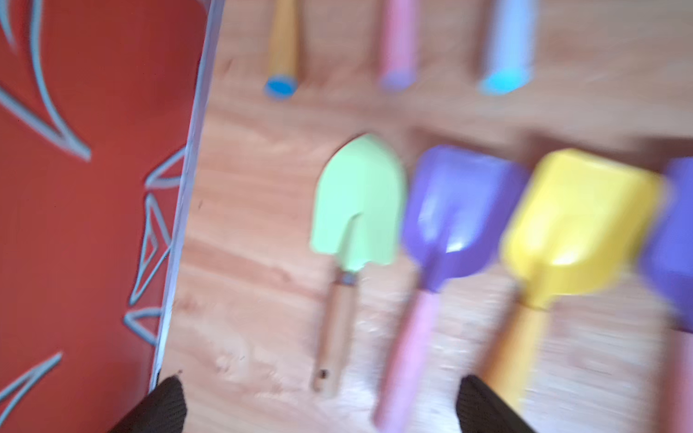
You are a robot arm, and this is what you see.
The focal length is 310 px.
Estimate the true distance between the surface at (663, 181) and the end shovel at pixel (358, 208). Report lengths in centimetres.
~20.7 cm
Which of these is closer to the viewer: the surface at (223, 387) or the surface at (595, 171)?
the surface at (595, 171)
Between the end shovel at pixel (358, 208) and the surface at (496, 76), which is further from where the shot was taken?
the end shovel at pixel (358, 208)
depth of the surface at (215, 290)
Report lengths in centimetres.
~29.1 cm
What distance is the surface at (235, 308) from the camera at? Report lengths in centimetres.
~28.8 cm
So is the surface at (663, 181) further from the camera than 50 cm, would you say? True or false?
false
